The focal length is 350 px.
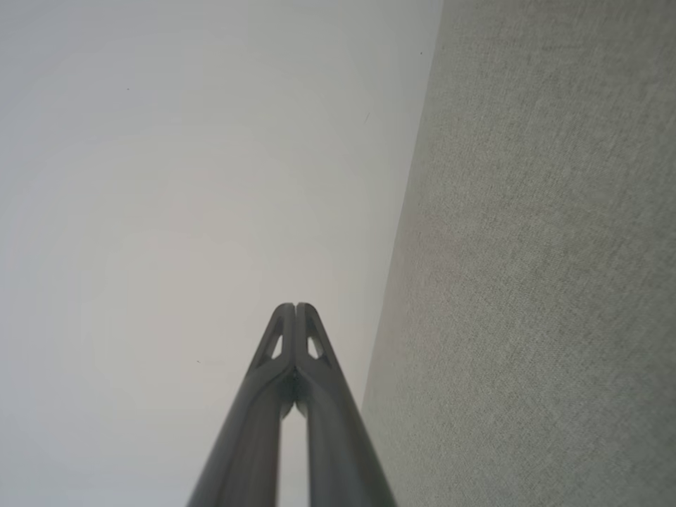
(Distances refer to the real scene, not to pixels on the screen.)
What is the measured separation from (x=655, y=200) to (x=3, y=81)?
58.0 centimetres

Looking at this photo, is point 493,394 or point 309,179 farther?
point 309,179

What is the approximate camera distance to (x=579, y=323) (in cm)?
15.7

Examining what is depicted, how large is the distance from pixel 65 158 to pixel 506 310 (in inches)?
20.29

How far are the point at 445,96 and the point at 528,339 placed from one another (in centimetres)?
19.8

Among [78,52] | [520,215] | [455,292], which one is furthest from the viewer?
[78,52]

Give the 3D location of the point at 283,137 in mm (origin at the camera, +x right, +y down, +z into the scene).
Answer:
(-73, -156, 465)

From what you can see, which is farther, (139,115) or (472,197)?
(139,115)

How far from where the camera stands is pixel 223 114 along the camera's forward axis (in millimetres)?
438

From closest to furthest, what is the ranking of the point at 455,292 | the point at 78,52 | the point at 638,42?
the point at 638,42, the point at 455,292, the point at 78,52

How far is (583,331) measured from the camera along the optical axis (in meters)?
0.16

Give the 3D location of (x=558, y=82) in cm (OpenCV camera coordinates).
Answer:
(10.0, -7.9, 17.0)

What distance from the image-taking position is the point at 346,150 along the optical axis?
489 millimetres

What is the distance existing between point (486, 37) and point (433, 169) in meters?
0.10

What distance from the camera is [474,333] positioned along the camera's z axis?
0.766ft

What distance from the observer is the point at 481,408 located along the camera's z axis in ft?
0.74

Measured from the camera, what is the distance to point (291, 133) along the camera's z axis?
46.5 centimetres

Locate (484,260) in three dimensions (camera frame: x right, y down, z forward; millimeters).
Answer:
(88, 4, 224)

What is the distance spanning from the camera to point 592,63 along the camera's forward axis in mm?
152

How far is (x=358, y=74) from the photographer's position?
1.497 ft

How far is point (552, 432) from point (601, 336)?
0.06m

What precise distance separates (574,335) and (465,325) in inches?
3.42
